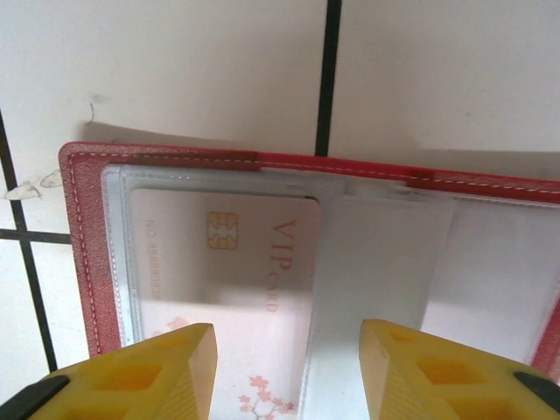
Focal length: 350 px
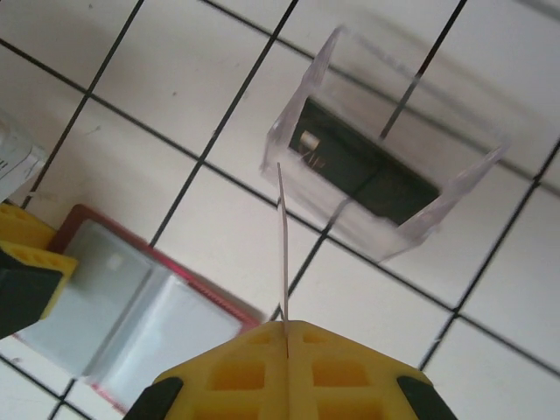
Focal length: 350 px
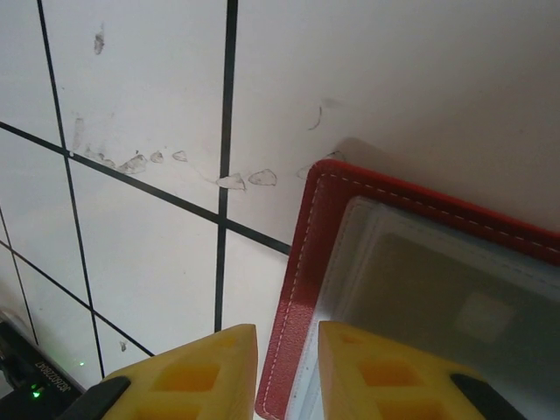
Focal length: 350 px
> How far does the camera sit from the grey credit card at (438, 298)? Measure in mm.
about 79 millimeters
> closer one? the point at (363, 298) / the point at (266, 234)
the point at (363, 298)
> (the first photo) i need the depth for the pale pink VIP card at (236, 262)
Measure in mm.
about 107 millimeters
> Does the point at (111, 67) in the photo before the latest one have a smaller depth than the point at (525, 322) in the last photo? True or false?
false
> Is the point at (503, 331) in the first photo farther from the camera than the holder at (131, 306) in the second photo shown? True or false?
false
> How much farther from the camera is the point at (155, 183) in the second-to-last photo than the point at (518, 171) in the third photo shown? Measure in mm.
175 millimeters
